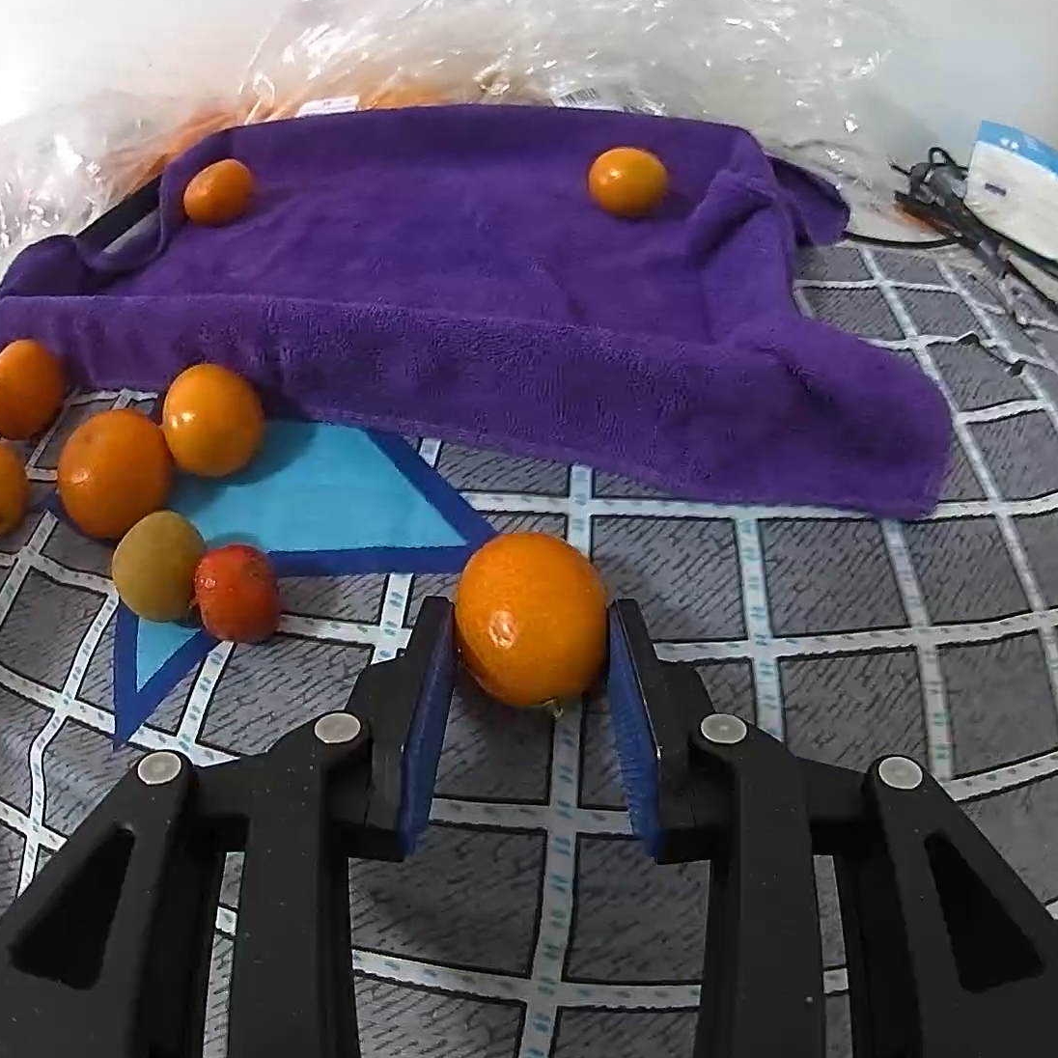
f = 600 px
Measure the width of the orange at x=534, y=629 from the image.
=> 2.8 cm.
